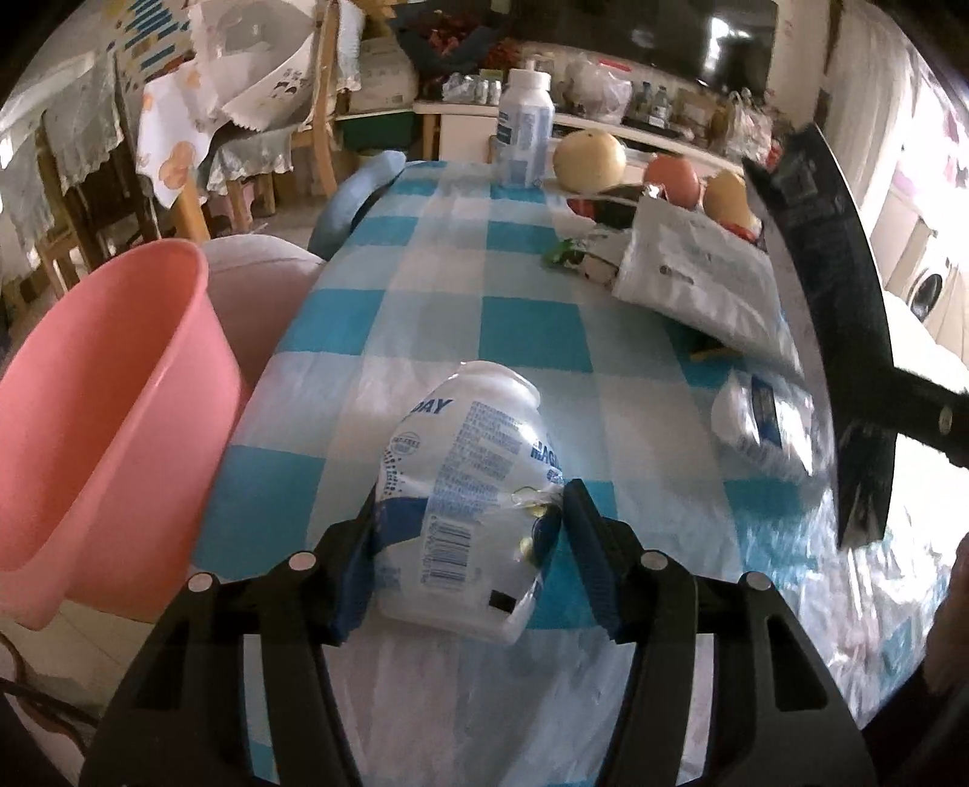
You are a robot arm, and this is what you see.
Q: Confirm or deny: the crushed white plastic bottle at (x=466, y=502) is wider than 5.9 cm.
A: no
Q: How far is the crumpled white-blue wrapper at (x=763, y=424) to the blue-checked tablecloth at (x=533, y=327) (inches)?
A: ~5.0 in
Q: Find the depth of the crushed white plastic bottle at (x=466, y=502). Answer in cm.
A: Close to 9.5 cm.
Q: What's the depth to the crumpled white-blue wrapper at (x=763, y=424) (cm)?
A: About 13.3 cm.
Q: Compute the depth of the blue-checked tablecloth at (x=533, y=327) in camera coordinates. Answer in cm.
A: About 19.2 cm from the camera.
